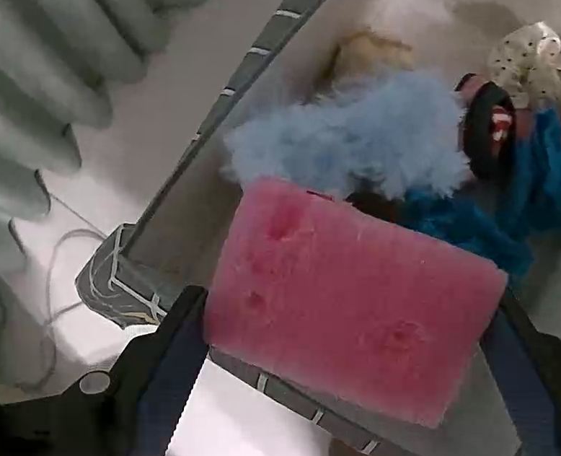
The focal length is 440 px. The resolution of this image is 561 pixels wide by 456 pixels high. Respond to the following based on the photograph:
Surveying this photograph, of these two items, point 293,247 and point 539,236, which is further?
point 539,236

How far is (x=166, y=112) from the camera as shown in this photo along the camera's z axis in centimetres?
92.6

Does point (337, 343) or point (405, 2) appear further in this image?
point (405, 2)

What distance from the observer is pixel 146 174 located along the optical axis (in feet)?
2.985

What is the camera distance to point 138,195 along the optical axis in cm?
90.5

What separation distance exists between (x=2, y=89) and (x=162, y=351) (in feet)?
2.582

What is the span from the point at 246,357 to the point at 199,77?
2.990 feet

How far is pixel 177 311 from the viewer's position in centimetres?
10.5

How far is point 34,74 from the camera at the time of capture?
2.246 feet

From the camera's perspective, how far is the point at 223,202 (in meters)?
0.267

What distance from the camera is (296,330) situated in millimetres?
107

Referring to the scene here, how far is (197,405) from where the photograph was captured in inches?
32.12

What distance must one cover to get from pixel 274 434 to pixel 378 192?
0.708 metres

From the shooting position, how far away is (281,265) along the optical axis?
0.106 m

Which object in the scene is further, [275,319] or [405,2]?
[405,2]

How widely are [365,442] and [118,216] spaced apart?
0.832m

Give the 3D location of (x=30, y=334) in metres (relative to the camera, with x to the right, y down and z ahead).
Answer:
(-0.576, 0.253, 0.880)

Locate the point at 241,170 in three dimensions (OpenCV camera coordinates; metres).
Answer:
(-0.018, -0.025, 0.197)

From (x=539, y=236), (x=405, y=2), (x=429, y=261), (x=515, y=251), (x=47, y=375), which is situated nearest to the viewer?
(x=429, y=261)

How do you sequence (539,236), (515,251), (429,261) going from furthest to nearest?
(539,236), (515,251), (429,261)

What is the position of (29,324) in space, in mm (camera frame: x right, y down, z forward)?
(-578, 231, 885)

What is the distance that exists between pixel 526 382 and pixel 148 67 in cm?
102.1

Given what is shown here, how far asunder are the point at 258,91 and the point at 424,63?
15.3 centimetres
